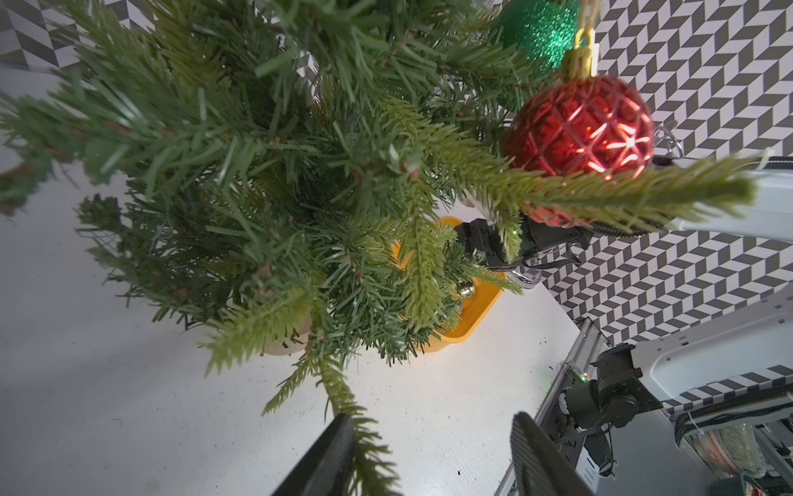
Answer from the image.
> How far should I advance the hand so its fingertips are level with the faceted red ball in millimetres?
43
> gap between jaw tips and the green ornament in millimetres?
182
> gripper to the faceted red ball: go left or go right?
right
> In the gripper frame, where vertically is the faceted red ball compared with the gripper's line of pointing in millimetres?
84 up
